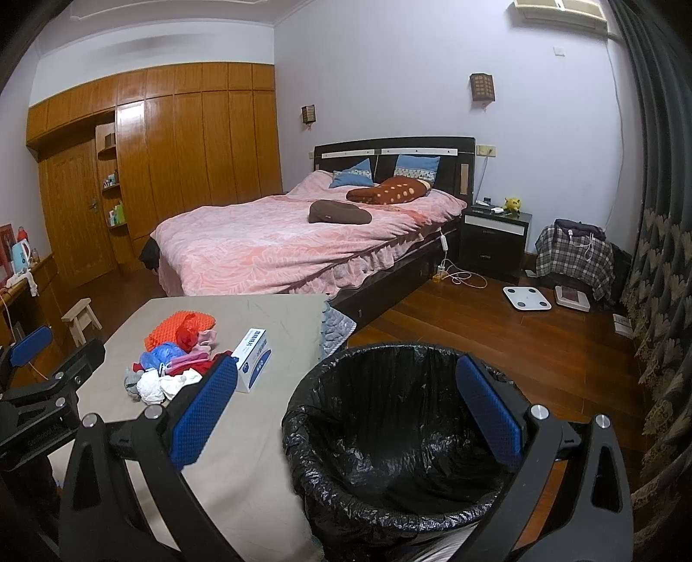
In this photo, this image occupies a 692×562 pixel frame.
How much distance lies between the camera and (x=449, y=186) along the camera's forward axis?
1928 millimetres

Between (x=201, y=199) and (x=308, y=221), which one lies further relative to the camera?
(x=201, y=199)

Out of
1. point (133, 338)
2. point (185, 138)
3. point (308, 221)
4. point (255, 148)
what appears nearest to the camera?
point (133, 338)

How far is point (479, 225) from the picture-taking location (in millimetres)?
1640

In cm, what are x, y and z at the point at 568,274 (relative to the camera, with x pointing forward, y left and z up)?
(134.3, -151.9, 5.7)

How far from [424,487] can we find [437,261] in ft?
5.206

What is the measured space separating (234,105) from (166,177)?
4.252ft

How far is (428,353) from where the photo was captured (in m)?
0.431

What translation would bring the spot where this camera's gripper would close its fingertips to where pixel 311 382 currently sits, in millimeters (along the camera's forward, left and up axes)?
(225, 52, -105)

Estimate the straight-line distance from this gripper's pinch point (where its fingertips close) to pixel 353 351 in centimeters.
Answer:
30.7

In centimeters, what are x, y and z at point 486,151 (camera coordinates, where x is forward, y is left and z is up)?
(169.6, -110.1, 103.5)

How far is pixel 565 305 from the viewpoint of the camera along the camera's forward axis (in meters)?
1.268

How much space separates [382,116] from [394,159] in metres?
0.501

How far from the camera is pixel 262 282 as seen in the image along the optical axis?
0.871 metres

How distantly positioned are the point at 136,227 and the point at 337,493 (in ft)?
10.971

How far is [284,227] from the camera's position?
3.933 ft

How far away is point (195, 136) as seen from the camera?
248.4 cm

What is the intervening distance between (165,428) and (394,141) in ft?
8.463

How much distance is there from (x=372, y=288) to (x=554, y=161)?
1.672m

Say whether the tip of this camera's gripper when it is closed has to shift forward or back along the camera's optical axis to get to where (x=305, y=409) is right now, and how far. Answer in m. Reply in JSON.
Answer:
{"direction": "forward", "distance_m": 0.172}

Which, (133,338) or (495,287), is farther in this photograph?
(495,287)

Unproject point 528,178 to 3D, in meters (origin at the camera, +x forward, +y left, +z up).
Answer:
(1.545, -1.368, 0.788)

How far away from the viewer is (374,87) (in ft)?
6.884

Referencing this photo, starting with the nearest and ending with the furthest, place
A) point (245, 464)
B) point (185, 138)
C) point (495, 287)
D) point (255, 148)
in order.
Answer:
1. point (245, 464)
2. point (495, 287)
3. point (185, 138)
4. point (255, 148)

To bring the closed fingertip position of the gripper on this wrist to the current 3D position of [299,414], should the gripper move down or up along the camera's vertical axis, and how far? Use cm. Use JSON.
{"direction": "down", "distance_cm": 12.4}

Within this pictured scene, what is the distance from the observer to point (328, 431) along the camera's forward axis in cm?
35.1

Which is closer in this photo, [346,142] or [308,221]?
[308,221]
